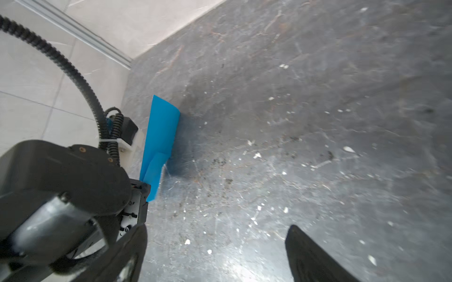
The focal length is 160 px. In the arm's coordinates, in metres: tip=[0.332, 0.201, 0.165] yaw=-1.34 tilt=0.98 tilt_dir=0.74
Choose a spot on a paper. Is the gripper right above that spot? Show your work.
Paper: pixel (160, 136)
Spot straight below the gripper: (282, 215)
Offset right in the image ≈ -0.214 m
Offset up in the image ≈ 0.139 m
Image right, in the arm's axes = (cos(yaw), sin(yaw)) = (cos(-1.34), sin(-1.34)) = (0.229, -0.973)
Image up, in the arm's axes = (-sin(yaw), cos(yaw)) = (0.973, 0.229)
Move = offset right * image right + offset up * image up = -0.214 * (0.229, -0.973) + 0.139 * (0.973, 0.229) = (0.086, 0.240) m
Goal = tip + move = (0.332, 0.201) + (0.086, 0.240) = (0.418, 0.441) m
Length of the move = sqrt(0.086^2 + 0.240^2) = 0.255 m
Lined up (within 0.02 m)? 0.255 >= 0.02, so no
